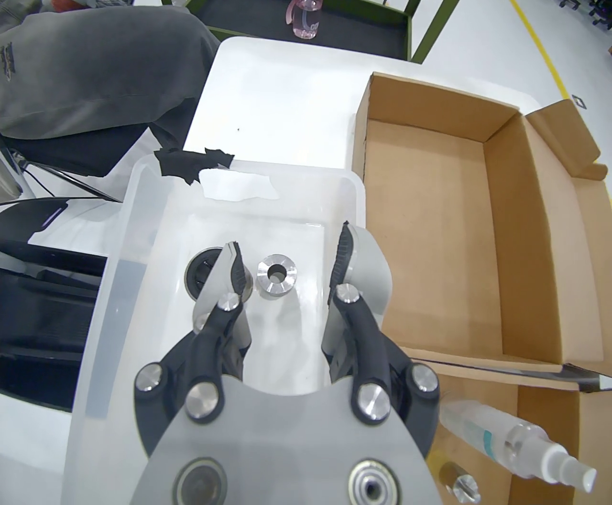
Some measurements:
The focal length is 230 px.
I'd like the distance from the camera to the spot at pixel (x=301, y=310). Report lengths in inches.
Roughly 10.3in.
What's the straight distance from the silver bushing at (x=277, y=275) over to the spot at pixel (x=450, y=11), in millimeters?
Roughly 619mm.
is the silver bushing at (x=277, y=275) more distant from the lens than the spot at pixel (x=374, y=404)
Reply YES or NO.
YES.
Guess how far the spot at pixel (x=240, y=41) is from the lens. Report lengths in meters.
Roughly 0.374m.
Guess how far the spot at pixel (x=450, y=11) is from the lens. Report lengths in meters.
Roughly 0.408m.
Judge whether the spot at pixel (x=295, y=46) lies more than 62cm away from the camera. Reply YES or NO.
NO.
